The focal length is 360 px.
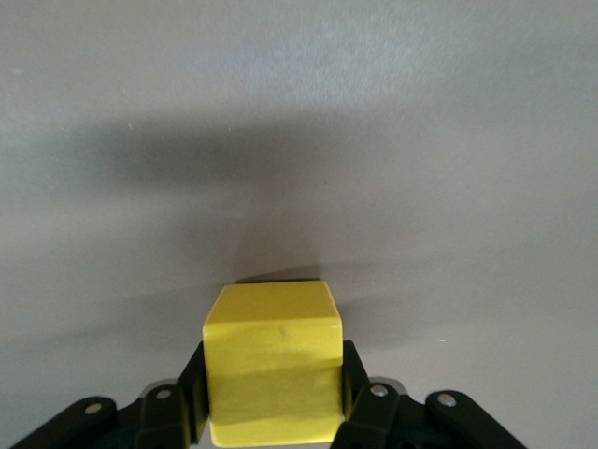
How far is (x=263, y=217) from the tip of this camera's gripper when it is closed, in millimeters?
66

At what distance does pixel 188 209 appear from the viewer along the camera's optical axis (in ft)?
0.57

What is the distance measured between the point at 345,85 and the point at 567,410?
0.24 meters

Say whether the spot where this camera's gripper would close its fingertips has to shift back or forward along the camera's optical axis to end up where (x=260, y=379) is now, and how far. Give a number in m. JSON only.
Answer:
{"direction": "back", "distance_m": 0.026}

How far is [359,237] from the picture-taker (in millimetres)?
182

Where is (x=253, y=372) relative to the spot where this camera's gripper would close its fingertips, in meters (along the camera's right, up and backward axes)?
(-0.007, 0.004, 0.026)

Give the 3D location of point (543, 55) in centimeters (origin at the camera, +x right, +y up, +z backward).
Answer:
(10.8, 7.6, -15.9)

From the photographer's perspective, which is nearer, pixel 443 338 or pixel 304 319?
pixel 304 319

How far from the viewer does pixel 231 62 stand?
0.15 m

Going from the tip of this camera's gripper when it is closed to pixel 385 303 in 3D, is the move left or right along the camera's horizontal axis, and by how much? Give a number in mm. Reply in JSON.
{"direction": "right", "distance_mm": 56}

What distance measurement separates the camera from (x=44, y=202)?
17.0 centimetres

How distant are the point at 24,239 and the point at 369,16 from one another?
192mm

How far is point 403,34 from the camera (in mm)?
154

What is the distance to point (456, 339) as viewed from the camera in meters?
0.20

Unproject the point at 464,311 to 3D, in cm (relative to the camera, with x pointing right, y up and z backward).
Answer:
(9.0, -4.7, -19.8)

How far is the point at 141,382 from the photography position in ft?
0.67

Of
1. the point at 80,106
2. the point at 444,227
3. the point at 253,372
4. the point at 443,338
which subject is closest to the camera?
the point at 253,372

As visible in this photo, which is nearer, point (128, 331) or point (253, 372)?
point (253, 372)

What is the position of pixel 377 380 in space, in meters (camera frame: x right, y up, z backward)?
(0.027, -0.054, -0.126)

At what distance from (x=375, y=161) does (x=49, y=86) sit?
0.484 feet

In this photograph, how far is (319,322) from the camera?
0.14m

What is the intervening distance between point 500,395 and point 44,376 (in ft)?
0.87

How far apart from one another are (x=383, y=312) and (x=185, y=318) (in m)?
0.11

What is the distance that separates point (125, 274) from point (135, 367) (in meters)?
0.06

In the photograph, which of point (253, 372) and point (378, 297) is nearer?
point (253, 372)

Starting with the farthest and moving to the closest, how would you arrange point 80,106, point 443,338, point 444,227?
1. point 443,338
2. point 444,227
3. point 80,106

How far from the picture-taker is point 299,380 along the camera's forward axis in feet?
0.46
